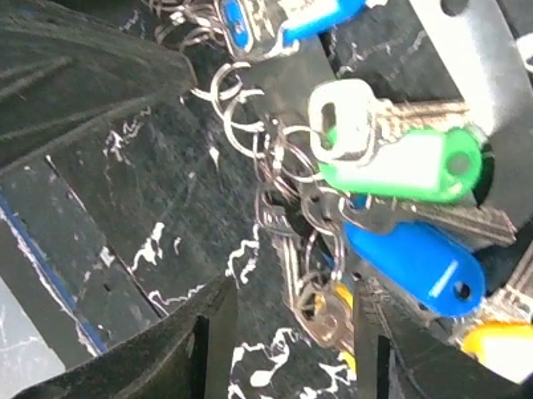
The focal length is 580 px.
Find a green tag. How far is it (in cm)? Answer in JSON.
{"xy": [424, 169], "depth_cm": 16.1}
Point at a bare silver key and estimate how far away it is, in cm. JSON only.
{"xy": [509, 304], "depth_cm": 16.9}
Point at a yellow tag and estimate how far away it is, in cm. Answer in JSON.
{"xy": [513, 347], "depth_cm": 16.8}
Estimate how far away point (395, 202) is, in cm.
16.9
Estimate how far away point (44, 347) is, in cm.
37.6
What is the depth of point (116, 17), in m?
0.202
